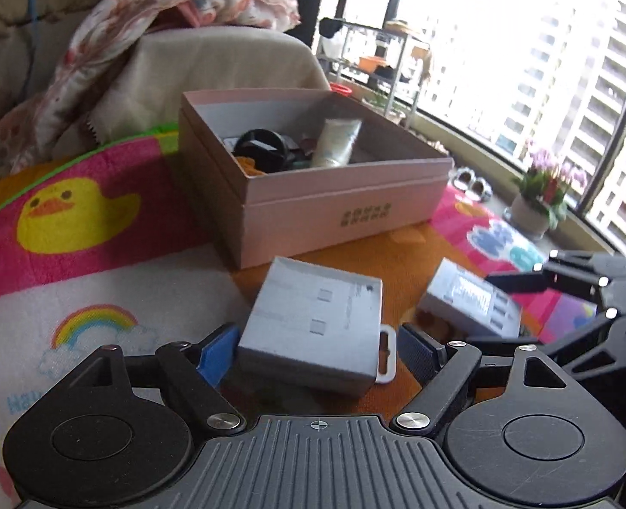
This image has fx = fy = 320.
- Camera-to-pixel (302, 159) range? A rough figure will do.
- About 31 centimeters
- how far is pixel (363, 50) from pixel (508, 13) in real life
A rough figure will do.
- About 129 centimeters
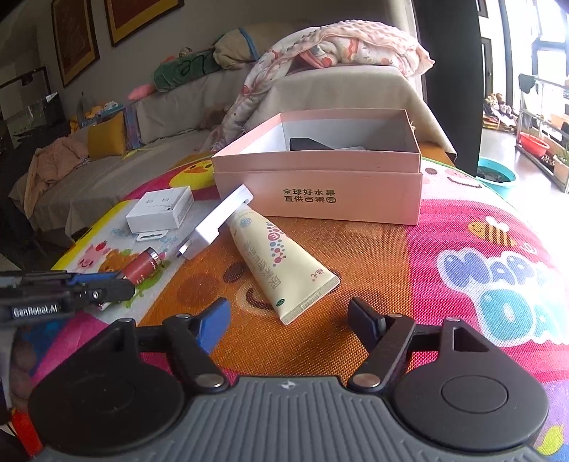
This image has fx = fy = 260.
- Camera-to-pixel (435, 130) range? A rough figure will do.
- About 39 centimeters
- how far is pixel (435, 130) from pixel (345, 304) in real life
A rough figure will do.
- About 39 centimeters
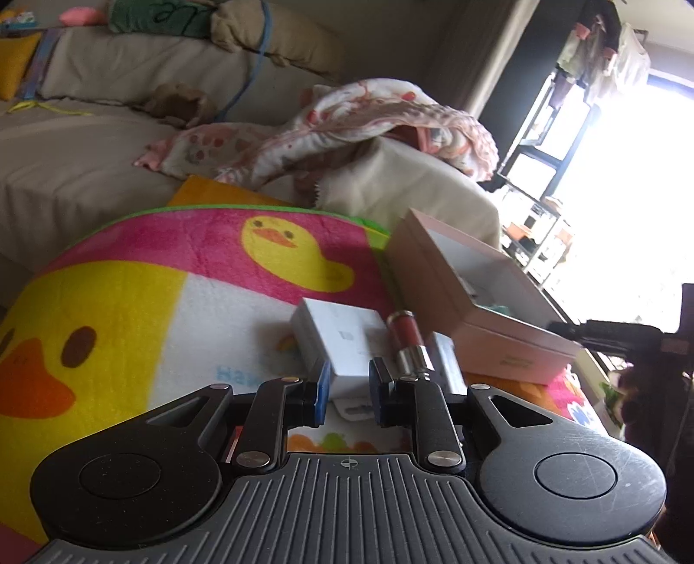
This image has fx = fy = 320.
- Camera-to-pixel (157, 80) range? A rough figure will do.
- About 74 centimeters
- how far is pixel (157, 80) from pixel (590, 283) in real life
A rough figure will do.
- About 290 centimeters
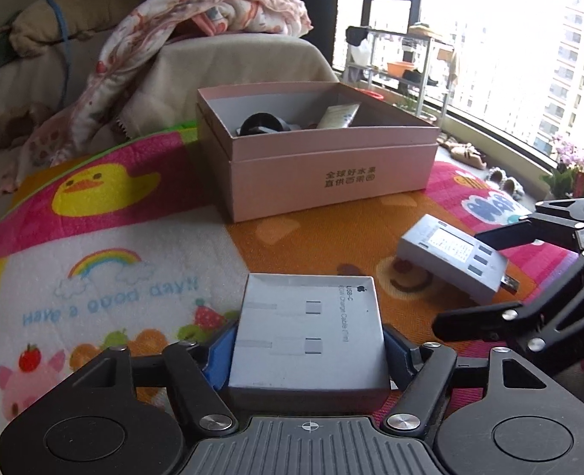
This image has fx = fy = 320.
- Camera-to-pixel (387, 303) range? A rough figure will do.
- About 19 centimeters
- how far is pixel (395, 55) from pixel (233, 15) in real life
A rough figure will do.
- About 240 centimeters
